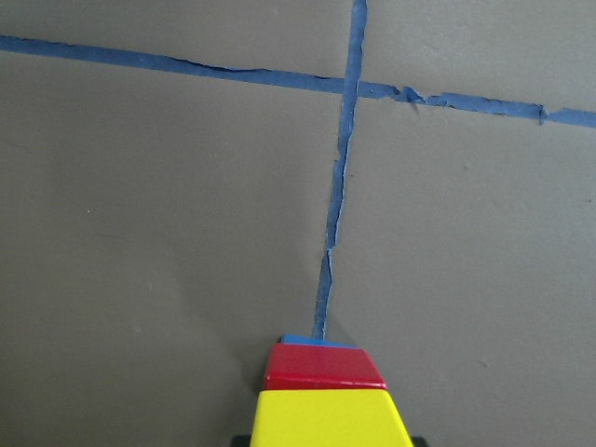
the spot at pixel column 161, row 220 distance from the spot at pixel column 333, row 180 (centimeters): 11.3
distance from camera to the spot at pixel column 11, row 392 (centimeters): 27.2
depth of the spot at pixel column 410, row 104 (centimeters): 27.9
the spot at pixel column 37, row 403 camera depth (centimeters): 27.2
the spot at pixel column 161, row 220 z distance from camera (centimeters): 27.6
